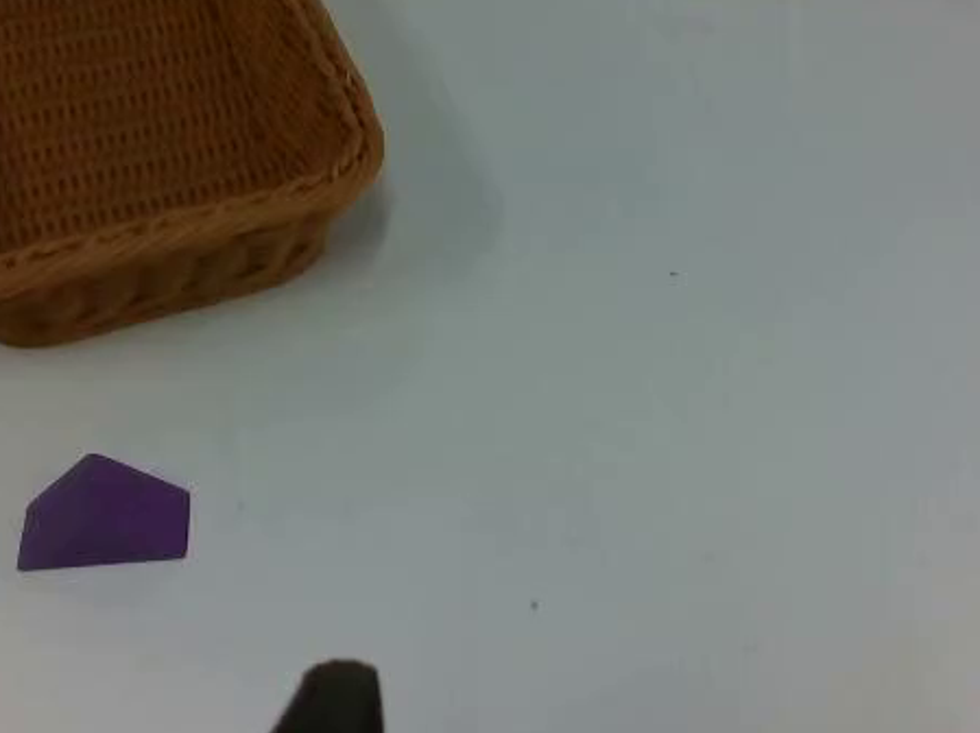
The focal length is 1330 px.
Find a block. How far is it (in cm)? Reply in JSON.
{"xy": [105, 518], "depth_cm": 47.5}
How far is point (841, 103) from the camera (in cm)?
62.0
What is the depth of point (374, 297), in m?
0.545
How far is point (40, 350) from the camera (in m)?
0.530
